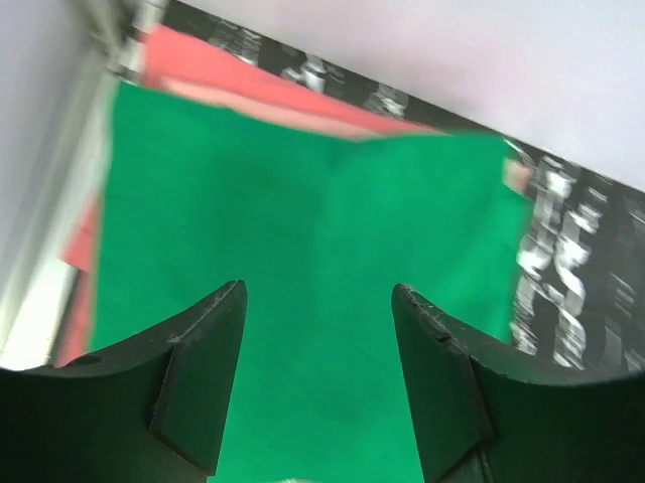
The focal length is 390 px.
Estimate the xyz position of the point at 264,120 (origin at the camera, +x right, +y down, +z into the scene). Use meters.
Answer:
(-0.036, -0.076, 0.239)

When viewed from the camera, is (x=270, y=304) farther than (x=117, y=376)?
Yes

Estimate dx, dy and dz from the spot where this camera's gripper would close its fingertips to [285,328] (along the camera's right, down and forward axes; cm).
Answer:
(-2.1, 3.0, 8.4)

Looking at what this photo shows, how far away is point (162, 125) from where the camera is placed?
0.22m

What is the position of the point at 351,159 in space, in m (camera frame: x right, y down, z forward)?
(0.017, -0.054, 0.249)

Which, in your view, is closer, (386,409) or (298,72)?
(386,409)

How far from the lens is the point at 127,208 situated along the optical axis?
217mm

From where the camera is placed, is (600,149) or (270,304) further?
(600,149)

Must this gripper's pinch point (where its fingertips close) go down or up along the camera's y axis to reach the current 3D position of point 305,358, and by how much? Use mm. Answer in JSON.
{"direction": "down", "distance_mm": 49}

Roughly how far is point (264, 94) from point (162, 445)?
215mm

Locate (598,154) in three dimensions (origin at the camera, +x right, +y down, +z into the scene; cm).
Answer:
(23.4, -7.7, 33.1)

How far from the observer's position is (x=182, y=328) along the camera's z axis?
0.319 feet

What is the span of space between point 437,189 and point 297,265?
99mm

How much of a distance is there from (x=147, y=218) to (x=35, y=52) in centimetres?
11.5

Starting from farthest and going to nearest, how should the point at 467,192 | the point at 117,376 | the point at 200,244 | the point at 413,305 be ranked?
1. the point at 467,192
2. the point at 200,244
3. the point at 413,305
4. the point at 117,376

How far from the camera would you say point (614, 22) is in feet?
0.66

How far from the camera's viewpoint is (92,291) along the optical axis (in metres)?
0.21

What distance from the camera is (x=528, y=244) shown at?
333 millimetres

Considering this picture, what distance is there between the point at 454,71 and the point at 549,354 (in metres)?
0.25

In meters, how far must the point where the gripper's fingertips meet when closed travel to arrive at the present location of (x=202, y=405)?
0.06

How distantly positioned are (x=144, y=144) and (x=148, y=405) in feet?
0.61

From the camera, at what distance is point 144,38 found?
0.744 feet

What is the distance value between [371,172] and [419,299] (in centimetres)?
13.9

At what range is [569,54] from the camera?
9.12 inches

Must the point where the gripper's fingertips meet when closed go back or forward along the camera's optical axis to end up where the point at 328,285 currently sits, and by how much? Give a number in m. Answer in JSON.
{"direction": "forward", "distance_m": 0.091}

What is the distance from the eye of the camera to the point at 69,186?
0.24 metres

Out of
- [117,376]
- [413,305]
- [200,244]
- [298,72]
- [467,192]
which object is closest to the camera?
[117,376]
